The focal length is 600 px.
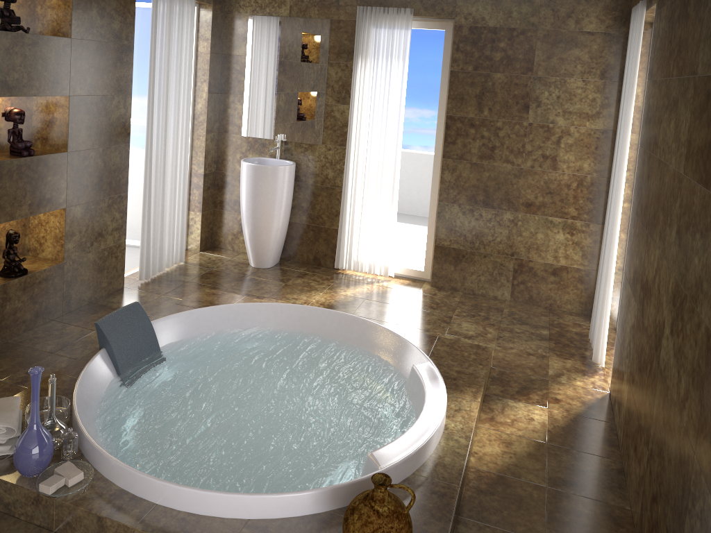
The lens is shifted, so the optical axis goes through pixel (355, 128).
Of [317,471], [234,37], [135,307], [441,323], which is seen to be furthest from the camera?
[234,37]

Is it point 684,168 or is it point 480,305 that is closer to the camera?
point 684,168

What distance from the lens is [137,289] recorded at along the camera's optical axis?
174 inches

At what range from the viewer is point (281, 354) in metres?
3.40

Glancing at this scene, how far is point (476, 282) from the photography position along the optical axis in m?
4.83

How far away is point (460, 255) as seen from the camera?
4.85 m

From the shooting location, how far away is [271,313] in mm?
3782

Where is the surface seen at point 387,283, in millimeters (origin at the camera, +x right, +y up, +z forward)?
(266, -1278, 4948)

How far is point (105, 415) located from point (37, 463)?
503mm

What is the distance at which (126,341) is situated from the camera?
3168mm

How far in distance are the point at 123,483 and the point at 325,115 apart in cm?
332

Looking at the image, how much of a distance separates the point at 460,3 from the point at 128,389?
348cm

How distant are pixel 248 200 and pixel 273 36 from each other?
1442mm

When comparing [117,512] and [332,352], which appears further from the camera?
[332,352]

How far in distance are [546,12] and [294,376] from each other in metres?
3.12

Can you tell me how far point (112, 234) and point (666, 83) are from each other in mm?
3620

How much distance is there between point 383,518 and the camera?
6.23 ft

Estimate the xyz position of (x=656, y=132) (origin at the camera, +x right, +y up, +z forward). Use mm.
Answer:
(1410, -17, 2811)

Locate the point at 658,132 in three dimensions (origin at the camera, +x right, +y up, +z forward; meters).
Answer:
(1.39, -0.02, 2.76)

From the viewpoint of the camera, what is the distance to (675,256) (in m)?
2.17

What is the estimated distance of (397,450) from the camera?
2.42 metres

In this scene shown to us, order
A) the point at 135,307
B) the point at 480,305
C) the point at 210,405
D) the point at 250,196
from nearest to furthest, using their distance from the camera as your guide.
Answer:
the point at 210,405
the point at 135,307
the point at 480,305
the point at 250,196
